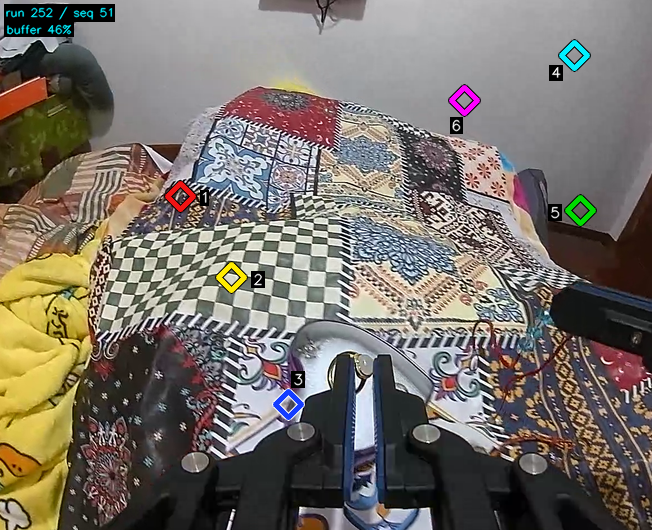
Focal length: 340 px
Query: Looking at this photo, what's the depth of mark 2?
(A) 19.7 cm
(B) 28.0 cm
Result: (B) 28.0 cm
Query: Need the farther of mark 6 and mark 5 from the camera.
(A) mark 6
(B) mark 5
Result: (B) mark 5
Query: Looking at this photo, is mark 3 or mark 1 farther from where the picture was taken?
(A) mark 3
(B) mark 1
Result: (B) mark 1
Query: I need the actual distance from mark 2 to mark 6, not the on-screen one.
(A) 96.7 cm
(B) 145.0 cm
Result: (B) 145.0 cm
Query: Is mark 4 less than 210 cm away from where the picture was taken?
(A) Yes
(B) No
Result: (A) Yes
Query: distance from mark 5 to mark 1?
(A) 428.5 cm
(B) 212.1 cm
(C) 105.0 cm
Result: (B) 212.1 cm
